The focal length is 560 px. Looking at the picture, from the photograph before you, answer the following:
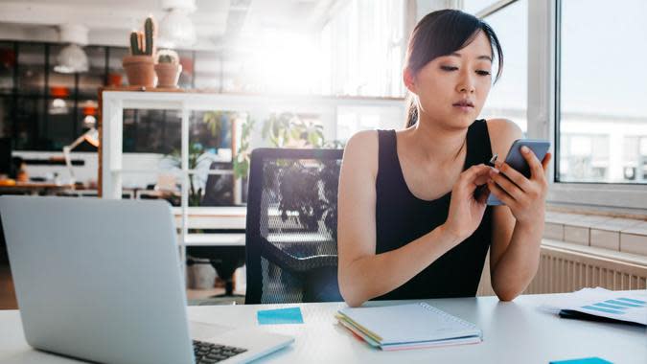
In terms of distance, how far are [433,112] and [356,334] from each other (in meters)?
0.57

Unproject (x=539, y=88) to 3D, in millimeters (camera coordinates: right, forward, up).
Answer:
(900, 2340, 390)

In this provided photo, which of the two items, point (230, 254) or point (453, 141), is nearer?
point (453, 141)

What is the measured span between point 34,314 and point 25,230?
14cm

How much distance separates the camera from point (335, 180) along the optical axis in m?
1.65

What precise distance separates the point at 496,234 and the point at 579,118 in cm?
108

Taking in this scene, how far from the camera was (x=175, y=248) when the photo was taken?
625mm

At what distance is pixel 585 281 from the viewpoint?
1.71 meters

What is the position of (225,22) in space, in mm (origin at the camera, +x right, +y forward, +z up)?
(-1578, 9055, 2577)

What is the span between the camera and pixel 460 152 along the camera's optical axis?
1435 millimetres

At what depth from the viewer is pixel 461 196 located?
1.04m

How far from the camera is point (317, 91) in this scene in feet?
26.3

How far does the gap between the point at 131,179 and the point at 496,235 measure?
28.3 feet

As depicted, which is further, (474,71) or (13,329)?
(474,71)

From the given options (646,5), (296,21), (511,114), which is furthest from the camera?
(296,21)

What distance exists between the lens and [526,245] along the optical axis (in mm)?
1219

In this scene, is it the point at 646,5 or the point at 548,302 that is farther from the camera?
the point at 646,5

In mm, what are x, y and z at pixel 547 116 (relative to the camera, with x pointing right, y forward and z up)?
(922, 2305, 270)

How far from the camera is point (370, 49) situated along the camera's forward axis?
5.08 meters

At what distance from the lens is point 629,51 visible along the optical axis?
1.90 metres

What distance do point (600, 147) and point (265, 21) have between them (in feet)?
23.1

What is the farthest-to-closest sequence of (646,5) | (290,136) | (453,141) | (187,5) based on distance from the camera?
(187,5)
(290,136)
(646,5)
(453,141)

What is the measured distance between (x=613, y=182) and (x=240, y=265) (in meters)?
2.23
